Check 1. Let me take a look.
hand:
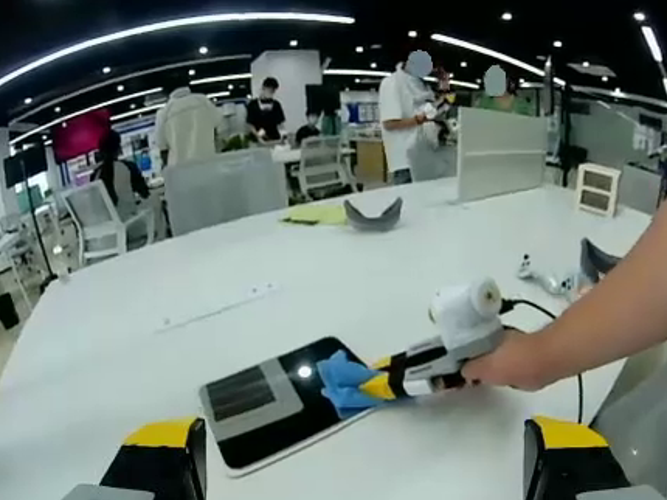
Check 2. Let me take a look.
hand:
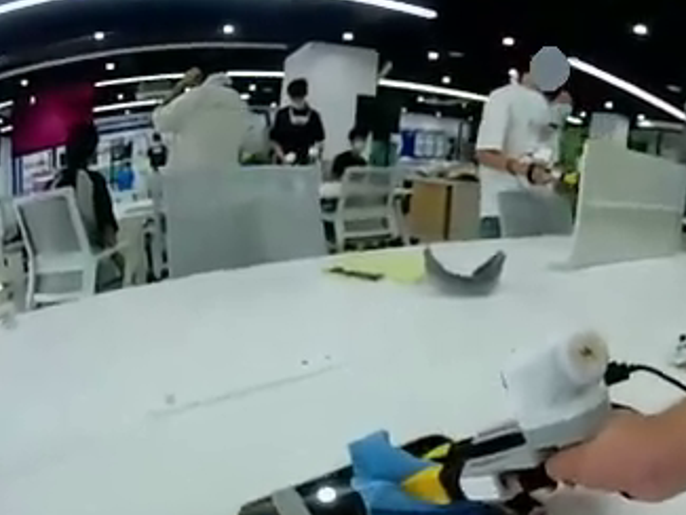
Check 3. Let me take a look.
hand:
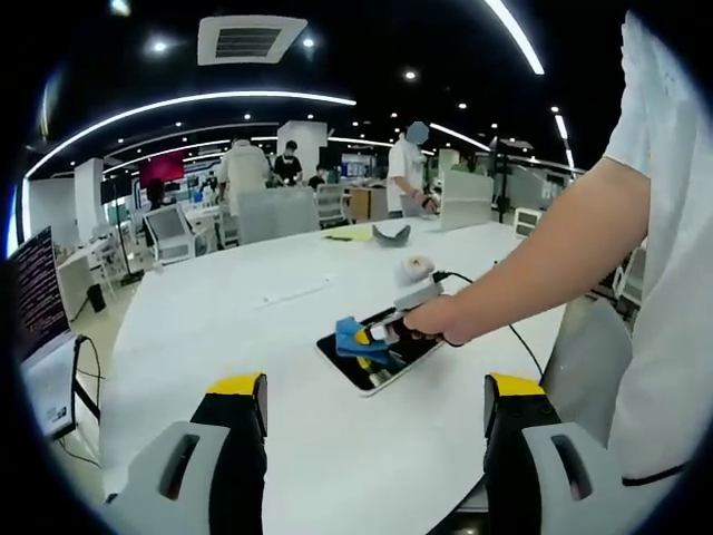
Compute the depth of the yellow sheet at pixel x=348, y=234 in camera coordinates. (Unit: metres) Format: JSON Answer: {"answer_m": 1.211}
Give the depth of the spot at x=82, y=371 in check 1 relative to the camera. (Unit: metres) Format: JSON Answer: {"answer_m": 0.450}
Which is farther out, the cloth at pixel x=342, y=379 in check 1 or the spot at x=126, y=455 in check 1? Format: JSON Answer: {"answer": "cloth at pixel x=342, y=379 in check 1"}
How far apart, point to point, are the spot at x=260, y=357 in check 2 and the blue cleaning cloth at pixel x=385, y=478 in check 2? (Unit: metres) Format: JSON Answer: {"answer_m": 0.335}
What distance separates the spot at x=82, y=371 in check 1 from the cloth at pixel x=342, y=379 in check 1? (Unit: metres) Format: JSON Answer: {"answer_m": 0.490}
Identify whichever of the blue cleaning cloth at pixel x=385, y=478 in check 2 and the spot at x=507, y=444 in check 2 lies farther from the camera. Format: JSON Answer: {"answer": "blue cleaning cloth at pixel x=385, y=478 in check 2"}
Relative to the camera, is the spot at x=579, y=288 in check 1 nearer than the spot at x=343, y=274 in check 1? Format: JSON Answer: {"answer": true}
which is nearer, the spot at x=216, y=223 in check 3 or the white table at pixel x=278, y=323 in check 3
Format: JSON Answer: {"answer": "white table at pixel x=278, y=323 in check 3"}
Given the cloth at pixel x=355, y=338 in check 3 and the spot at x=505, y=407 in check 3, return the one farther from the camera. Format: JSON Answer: {"answer": "cloth at pixel x=355, y=338 in check 3"}
